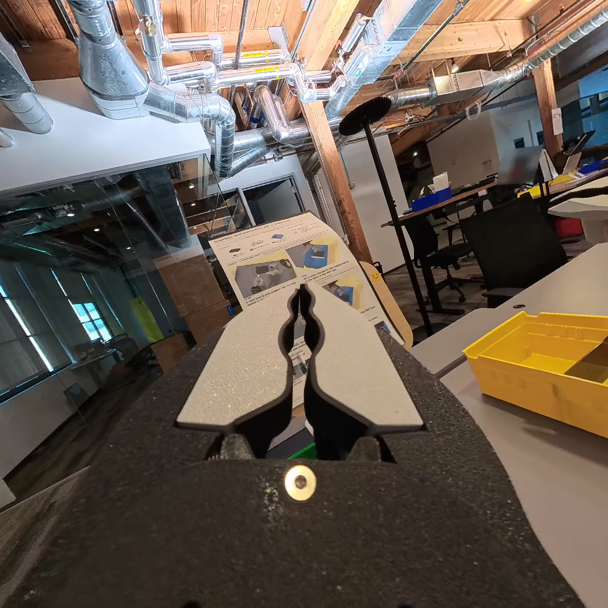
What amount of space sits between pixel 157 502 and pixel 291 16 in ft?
12.734

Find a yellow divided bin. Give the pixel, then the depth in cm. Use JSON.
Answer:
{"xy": [539, 371], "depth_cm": 40.4}

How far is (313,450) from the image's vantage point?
42.5 centimetres

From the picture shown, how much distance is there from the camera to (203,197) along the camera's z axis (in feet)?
11.639

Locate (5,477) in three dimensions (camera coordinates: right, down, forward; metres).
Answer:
(-3.252, 1.889, 2.780)

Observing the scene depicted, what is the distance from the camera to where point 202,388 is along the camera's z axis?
72 mm

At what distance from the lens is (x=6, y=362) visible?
3.456 meters

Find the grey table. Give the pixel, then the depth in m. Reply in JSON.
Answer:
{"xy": [542, 493], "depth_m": 0.337}

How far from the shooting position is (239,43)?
2.230 metres

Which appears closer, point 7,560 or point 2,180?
point 7,560

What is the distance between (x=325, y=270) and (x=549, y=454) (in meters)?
0.477

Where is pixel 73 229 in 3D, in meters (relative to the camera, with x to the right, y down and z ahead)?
(-4.040, -1.311, 4.467)

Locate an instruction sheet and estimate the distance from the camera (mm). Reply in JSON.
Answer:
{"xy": [289, 260], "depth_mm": 573}

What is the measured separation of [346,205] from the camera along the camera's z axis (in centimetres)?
315.5

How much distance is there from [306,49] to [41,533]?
4.579 metres

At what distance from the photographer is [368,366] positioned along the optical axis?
80 millimetres

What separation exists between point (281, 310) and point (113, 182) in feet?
12.923

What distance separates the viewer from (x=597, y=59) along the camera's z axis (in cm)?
482.5

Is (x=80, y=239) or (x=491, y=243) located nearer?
(x=491, y=243)

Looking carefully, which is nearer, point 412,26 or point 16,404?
point 412,26
